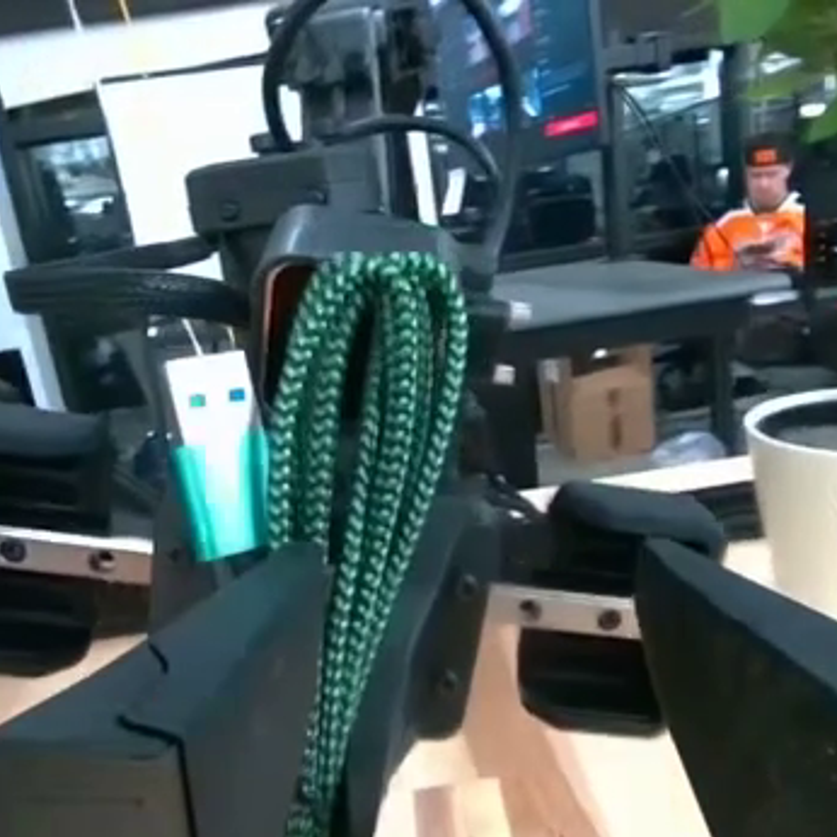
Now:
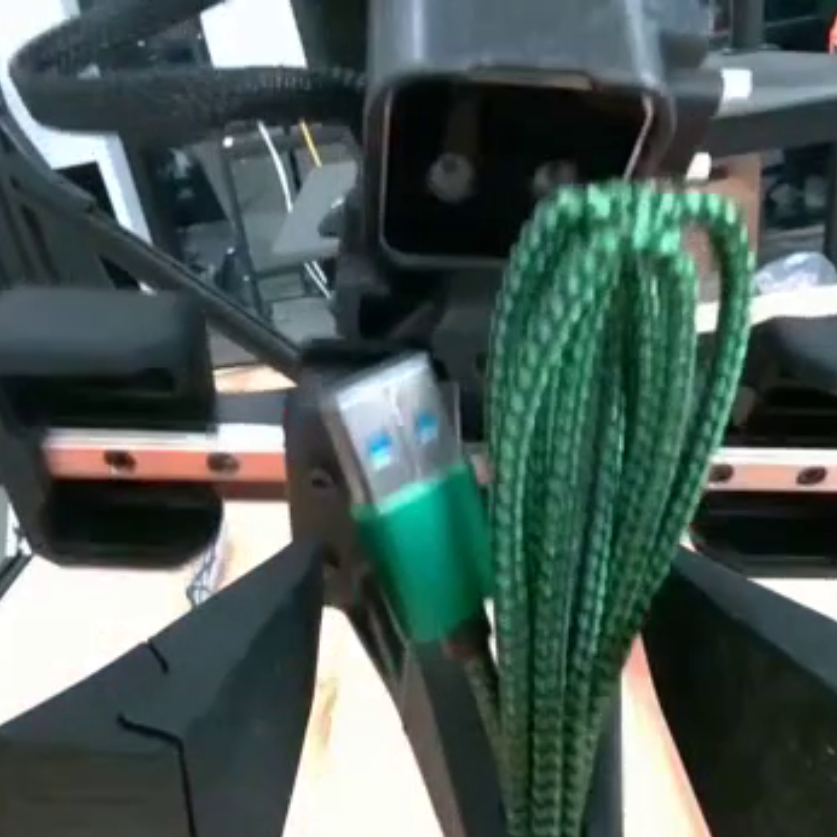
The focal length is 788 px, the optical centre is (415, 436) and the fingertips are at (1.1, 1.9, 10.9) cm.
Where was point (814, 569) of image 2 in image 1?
[630, 724]
